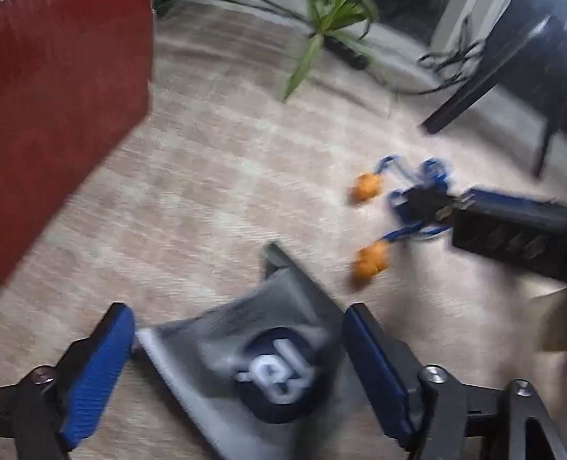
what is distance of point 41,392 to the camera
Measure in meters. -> About 0.056 m.
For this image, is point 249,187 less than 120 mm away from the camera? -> No.
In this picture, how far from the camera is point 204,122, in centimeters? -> Point 204,122 sits about 18.2 cm away.
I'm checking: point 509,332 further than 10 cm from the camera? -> Yes.
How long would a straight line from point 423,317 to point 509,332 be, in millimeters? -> Just about 61 mm.
